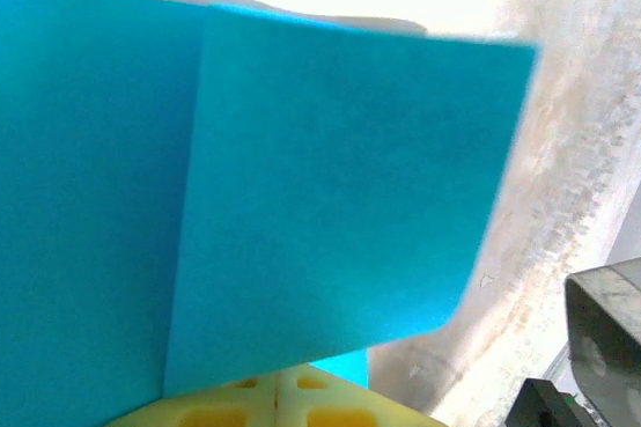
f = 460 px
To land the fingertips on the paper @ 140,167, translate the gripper 17 millimeters to the left, 52 millimeters up and 15 millimeters back.
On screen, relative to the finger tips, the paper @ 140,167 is higher.
